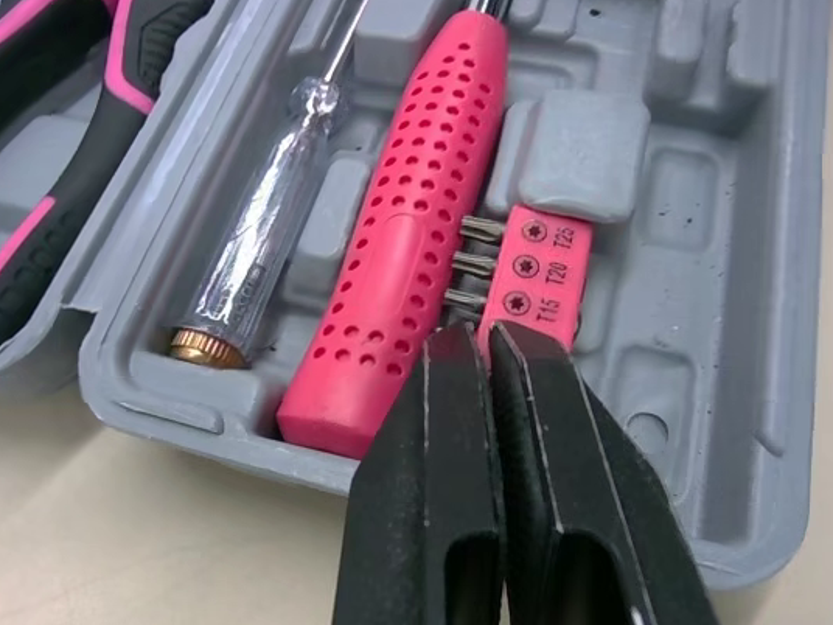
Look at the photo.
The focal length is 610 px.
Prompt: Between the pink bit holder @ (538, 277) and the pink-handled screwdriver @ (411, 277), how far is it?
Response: About 22 mm, straight-line.

